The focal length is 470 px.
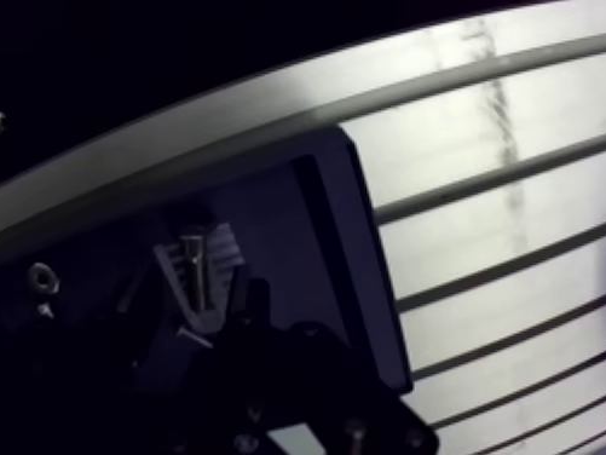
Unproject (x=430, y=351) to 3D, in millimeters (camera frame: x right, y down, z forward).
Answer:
(69, 66, 237)

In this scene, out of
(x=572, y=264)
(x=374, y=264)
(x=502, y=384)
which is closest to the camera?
(x=374, y=264)

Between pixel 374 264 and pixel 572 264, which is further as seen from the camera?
pixel 572 264

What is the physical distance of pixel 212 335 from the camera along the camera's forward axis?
8.46 inches

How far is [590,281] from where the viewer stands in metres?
0.230

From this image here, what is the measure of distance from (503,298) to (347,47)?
5.89 inches

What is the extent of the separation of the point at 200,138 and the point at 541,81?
15.4 cm

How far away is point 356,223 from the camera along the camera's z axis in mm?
173

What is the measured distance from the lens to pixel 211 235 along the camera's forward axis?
7.56 inches

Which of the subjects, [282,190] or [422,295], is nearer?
[282,190]

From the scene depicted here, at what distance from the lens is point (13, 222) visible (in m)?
0.191

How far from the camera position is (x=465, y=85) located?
0.185 metres

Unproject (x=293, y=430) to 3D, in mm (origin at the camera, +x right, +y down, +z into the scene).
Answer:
(-5, 118, 252)

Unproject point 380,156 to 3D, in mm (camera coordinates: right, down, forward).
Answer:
(33, -30, 193)

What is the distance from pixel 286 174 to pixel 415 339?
4.46 inches

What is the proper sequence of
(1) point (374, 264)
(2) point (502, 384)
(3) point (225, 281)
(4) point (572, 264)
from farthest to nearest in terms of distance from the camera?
(2) point (502, 384) → (4) point (572, 264) → (3) point (225, 281) → (1) point (374, 264)

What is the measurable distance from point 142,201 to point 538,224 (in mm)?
185

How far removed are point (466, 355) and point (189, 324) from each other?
0.153 m

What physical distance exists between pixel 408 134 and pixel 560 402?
223mm

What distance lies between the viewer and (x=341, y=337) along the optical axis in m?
0.220

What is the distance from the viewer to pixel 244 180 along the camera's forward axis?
18.6 centimetres

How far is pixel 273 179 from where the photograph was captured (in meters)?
0.187

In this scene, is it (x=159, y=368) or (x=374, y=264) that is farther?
(x=159, y=368)
